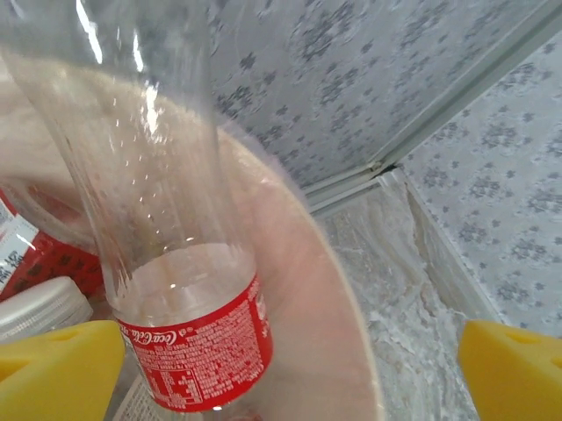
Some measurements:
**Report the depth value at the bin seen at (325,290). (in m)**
approximately 0.156 metres

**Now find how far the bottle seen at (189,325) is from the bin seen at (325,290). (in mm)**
approximately 63 millimetres

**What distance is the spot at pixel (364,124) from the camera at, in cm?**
approximately 45.7 centimetres

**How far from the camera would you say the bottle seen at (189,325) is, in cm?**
approximately 12.1 centimetres

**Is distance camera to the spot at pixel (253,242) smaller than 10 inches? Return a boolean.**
true

